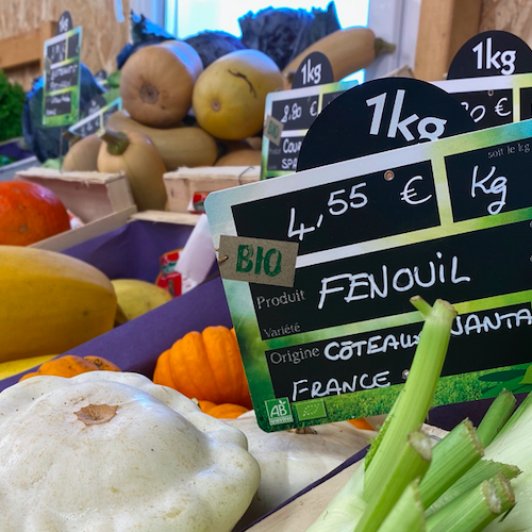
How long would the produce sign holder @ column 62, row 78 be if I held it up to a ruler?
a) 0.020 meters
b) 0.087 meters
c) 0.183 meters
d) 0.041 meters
c)

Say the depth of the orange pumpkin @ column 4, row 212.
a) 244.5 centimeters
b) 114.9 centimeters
b)

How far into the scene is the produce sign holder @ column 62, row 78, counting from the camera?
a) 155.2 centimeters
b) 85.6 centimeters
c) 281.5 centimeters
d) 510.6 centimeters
a)

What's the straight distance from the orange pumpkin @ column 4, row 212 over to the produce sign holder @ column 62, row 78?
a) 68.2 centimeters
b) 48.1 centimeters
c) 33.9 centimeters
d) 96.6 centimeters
b)

